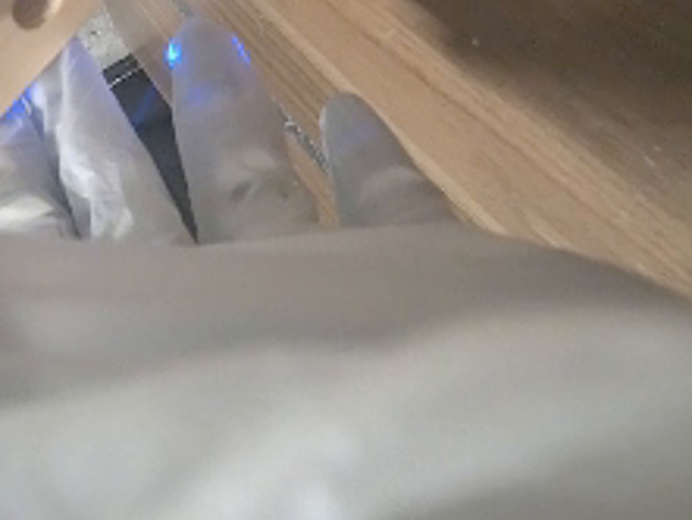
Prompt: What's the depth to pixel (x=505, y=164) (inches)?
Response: 9.1 inches

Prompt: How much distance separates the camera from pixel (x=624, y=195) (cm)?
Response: 19.5 centimeters

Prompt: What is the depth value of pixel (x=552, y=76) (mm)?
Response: 191 millimeters

